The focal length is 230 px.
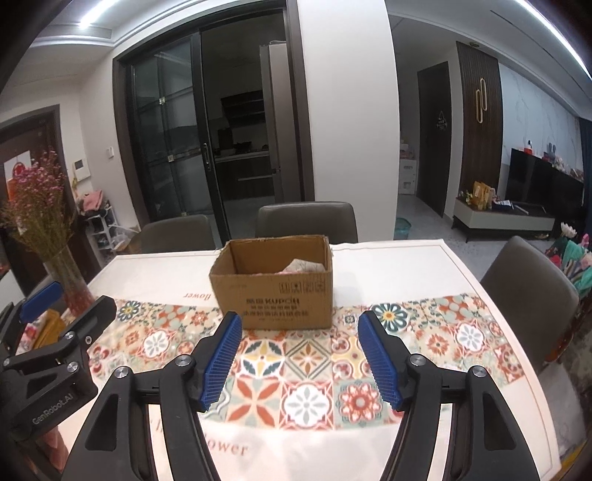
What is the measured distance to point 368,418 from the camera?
0.953ft

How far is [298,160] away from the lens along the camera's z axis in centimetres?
155.0

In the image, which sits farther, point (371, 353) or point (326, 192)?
point (326, 192)

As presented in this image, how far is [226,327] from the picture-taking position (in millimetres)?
101

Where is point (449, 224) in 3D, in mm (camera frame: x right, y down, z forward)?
(1894, -392, 2420)

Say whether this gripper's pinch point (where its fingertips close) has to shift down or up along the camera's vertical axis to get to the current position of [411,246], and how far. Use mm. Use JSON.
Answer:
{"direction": "up", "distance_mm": 66}

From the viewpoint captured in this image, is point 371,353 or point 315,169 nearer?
point 371,353

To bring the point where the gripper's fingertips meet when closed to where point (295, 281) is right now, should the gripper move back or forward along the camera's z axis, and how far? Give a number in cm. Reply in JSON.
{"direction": "forward", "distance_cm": 26.9}

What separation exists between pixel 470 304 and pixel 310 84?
1.410 m

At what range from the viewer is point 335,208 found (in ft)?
2.666

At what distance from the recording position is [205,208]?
174.9 centimetres

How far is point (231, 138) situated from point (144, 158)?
223.6 centimetres

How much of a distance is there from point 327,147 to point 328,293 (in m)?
1.212

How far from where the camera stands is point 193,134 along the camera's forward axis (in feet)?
4.613

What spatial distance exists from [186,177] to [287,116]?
36.06 inches

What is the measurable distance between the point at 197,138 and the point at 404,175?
307.6 centimetres

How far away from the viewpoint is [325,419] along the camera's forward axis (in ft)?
0.983

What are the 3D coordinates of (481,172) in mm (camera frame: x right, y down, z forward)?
(2152, -973, 1919)

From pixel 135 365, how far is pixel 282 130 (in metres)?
1.623

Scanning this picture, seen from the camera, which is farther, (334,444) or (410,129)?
(410,129)

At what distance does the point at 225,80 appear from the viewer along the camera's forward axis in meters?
2.665

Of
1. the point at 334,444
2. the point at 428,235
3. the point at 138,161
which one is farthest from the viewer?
the point at 428,235

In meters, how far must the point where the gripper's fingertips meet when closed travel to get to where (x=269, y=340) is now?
0.363

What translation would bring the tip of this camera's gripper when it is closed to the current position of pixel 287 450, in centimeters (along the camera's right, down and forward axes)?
(-1.9, 26.6, 12.6)

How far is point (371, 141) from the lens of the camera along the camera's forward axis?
1.297 meters

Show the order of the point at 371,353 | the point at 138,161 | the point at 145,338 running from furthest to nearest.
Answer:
the point at 138,161 → the point at 145,338 → the point at 371,353

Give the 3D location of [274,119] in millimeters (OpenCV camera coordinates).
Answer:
(-187, -1006, 1476)
